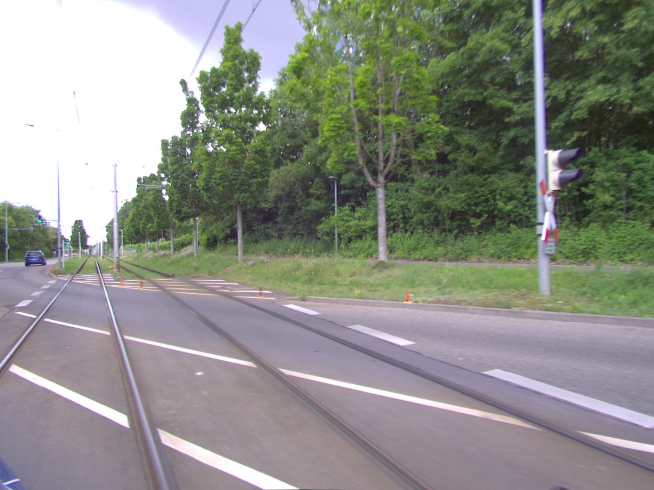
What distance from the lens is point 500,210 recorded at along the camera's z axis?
15.3 m

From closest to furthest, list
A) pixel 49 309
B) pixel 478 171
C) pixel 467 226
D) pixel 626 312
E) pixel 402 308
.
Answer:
pixel 626 312, pixel 402 308, pixel 49 309, pixel 467 226, pixel 478 171

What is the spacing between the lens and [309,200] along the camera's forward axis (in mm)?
23224

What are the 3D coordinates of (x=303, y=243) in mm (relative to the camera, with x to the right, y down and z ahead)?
(-1415, -63, 24530)

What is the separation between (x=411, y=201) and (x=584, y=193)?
20.1 feet

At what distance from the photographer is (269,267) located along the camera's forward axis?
17409 mm

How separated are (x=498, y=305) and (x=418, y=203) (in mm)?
10083

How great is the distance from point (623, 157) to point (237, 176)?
48.2 feet

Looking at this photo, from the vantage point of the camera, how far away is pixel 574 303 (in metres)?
7.55

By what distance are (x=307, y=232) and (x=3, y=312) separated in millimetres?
17557

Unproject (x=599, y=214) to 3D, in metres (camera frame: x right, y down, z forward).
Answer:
(8.41, -0.91, 13.20)

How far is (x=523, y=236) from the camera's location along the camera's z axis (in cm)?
1404

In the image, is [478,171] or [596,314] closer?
[596,314]

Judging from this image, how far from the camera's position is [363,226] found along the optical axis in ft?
65.1

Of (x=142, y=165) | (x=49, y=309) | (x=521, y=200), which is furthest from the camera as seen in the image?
(x=142, y=165)

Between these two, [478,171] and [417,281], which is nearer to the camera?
[417,281]

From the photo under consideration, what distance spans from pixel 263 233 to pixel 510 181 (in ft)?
65.9

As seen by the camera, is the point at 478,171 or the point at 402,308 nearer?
the point at 402,308

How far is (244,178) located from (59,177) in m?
18.8

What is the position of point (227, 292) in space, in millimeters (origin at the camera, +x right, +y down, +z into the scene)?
(-3106, 1455, 12525)

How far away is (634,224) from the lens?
11771mm

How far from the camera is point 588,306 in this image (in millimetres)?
7392

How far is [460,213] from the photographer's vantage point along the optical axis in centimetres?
1603
